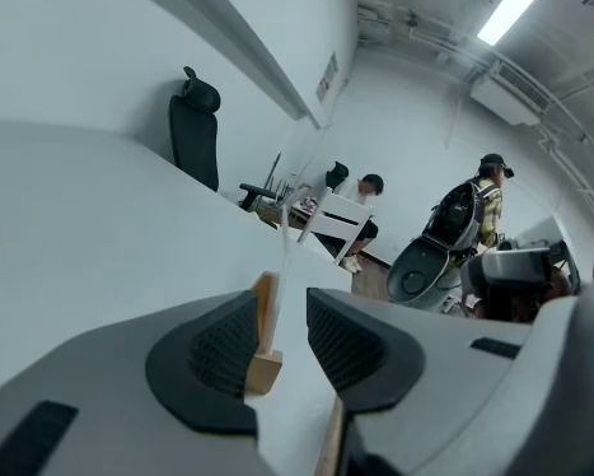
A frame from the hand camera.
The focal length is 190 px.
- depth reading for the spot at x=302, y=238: 97.9 cm.
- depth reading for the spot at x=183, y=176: 47.9 cm.
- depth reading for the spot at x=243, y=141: 127.4 cm.
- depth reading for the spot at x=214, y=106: 76.3 cm.
